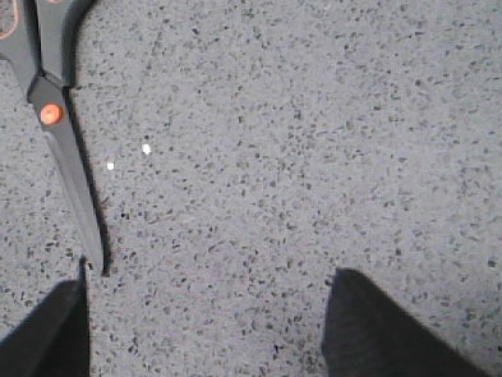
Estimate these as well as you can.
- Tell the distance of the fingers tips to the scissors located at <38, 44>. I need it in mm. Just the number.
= 227
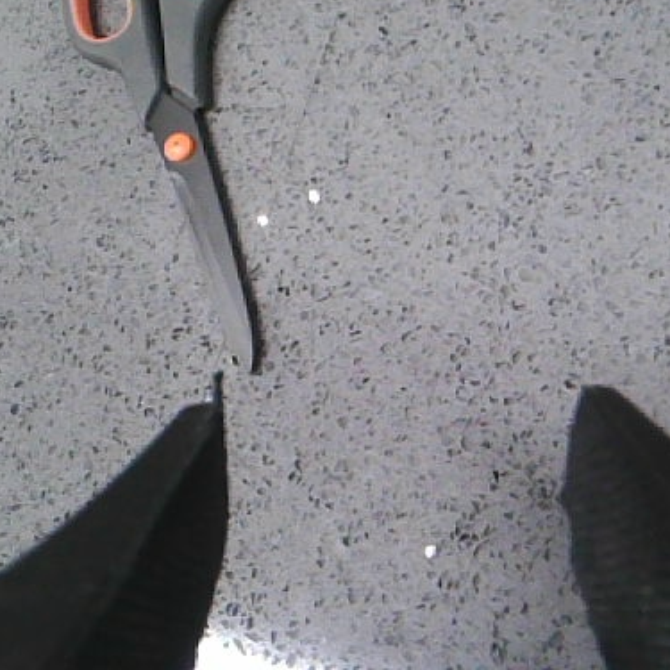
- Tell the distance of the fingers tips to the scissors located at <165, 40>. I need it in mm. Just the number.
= 225
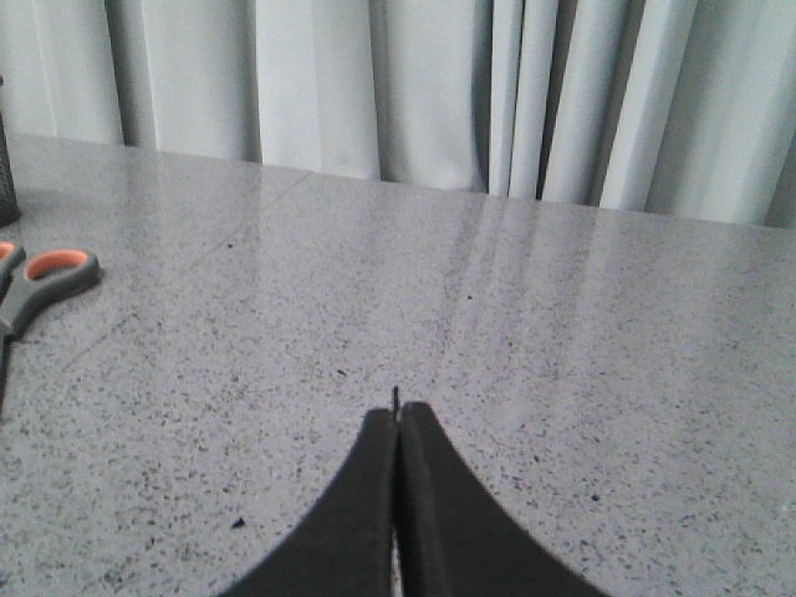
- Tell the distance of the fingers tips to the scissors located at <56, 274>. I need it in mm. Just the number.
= 323
